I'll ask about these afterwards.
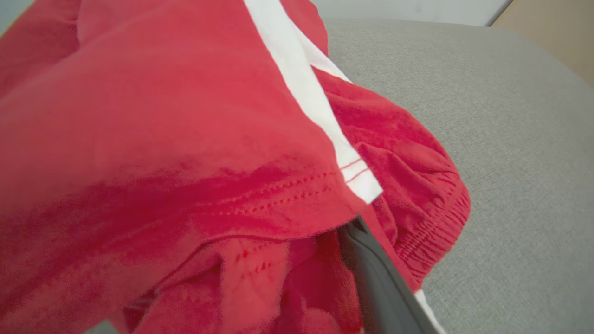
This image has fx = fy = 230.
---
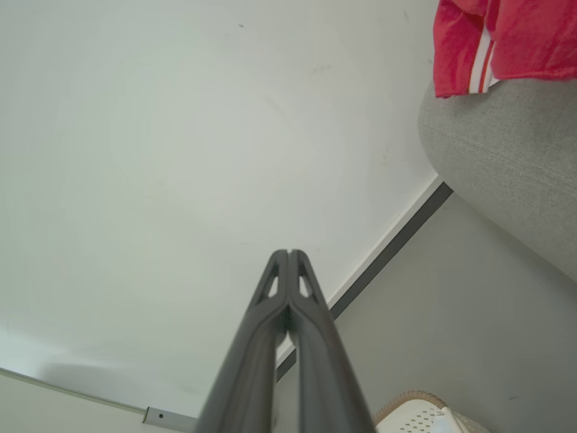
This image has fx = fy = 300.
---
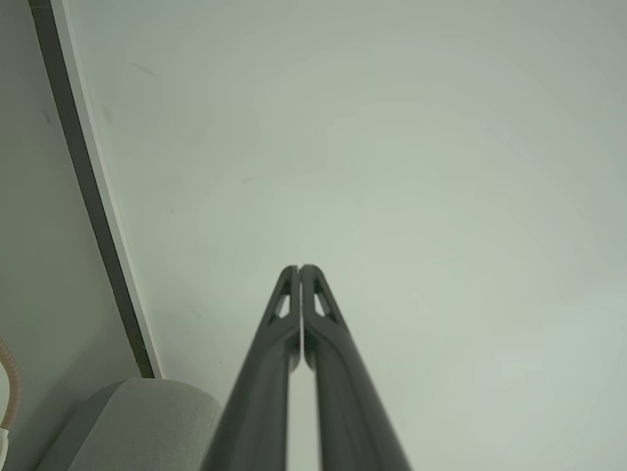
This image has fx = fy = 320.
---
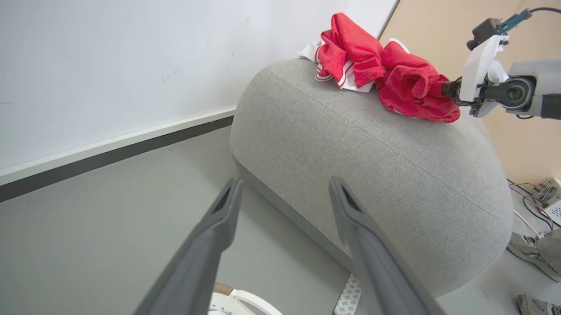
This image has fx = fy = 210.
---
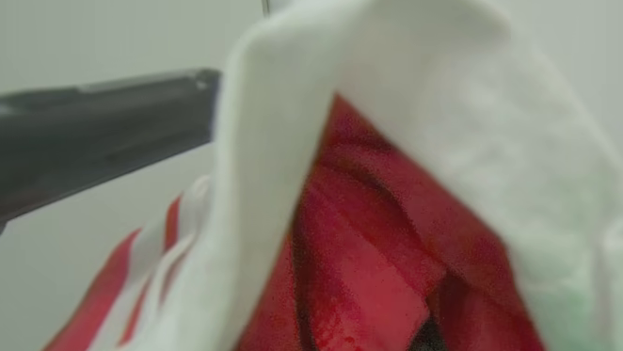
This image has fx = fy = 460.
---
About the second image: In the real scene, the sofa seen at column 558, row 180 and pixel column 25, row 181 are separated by 90 cm, point to point.
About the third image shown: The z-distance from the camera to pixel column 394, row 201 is 71 cm.
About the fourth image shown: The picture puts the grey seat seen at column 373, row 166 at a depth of 35 cm.
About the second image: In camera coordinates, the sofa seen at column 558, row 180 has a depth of 20 cm.
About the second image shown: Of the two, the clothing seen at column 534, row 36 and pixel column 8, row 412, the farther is pixel column 8, row 412.
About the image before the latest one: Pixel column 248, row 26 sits 60 cm from the camera.
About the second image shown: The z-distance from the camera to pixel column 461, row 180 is 34 cm.
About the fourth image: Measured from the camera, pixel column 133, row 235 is 43 cm away.
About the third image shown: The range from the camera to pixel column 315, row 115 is 63 cm.
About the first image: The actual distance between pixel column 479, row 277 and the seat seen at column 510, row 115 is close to 16 cm.
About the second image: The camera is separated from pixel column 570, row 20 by 15 cm.
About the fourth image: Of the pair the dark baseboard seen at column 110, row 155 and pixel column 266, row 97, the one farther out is the dark baseboard seen at column 110, row 155.
